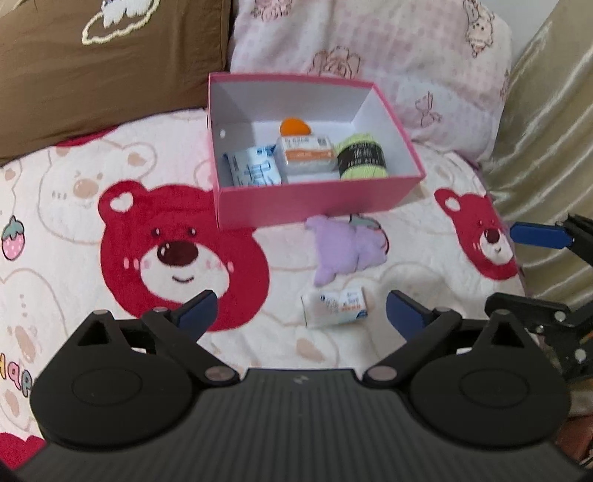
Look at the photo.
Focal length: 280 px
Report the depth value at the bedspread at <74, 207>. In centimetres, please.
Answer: About 31.5 centimetres.
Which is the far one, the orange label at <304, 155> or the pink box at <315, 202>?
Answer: The orange label.
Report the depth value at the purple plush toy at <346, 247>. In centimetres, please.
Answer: About 36.2 centimetres.
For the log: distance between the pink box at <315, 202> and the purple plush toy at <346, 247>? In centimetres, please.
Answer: About 7.3 centimetres.
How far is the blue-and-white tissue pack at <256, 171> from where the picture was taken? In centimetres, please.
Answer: About 39.0 centimetres.
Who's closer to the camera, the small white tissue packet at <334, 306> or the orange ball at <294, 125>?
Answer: The small white tissue packet.
